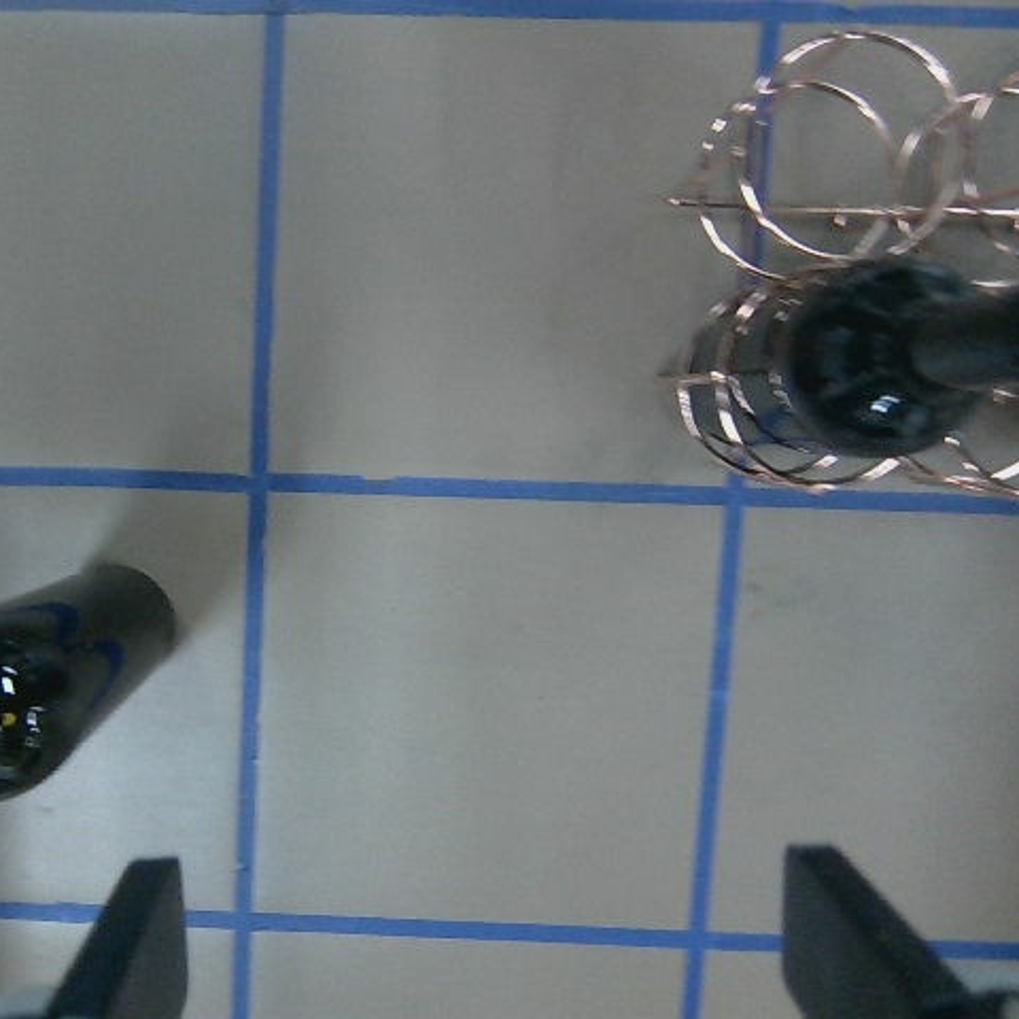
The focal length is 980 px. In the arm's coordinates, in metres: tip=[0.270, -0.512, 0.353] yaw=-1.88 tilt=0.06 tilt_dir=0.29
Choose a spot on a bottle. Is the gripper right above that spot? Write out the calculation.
Bottle: at (5, 688)
Going straight down, the gripper lands at: (451, 590)
Offset right in the image ≈ -0.160 m
Offset up in the image ≈ -0.011 m
Image right, in the arm's axes = (cos(yaw), sin(yaw)) = (cos(-1.88), sin(-1.88)) = (-0.304, -0.953)
Image up, in the arm's axes = (-sin(yaw), cos(yaw)) = (0.953, -0.304)
Move = offset right × image right + offset up × image up = -0.160 × (-0.304, -0.953) + (-0.011) × (0.953, -0.304) = (0.038, 0.156) m
New position = tip + move = (0.270, -0.512) + (0.038, 0.156) = (0.308, -0.356) m
Length of the move = √(0.038² + 0.156²) = 0.161 m
Lined up (within 0.02 m)? 0.161 ≥ 0.02, so no
